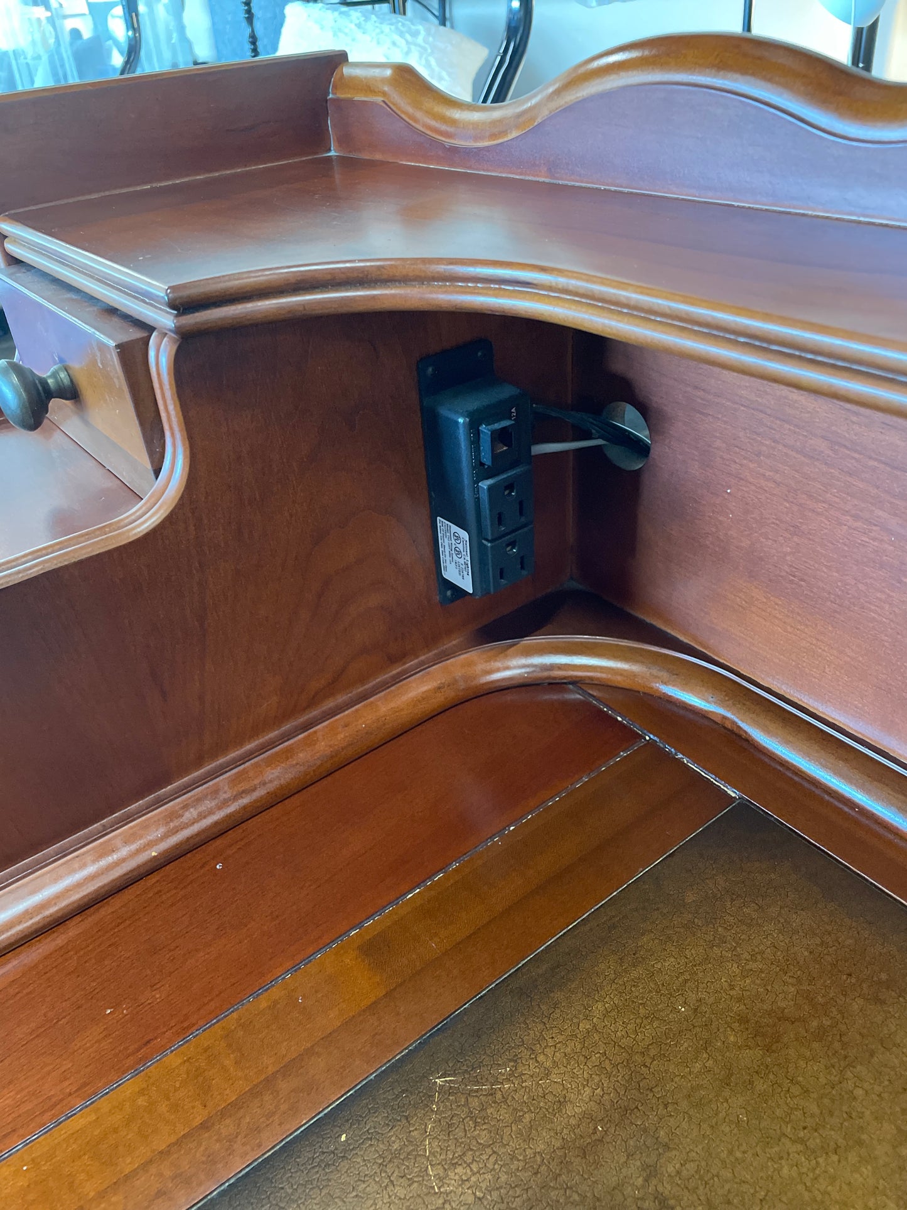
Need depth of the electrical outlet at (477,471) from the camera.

0.612 metres.

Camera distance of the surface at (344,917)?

0.558 metres.

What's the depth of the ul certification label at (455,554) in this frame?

0.645 metres.

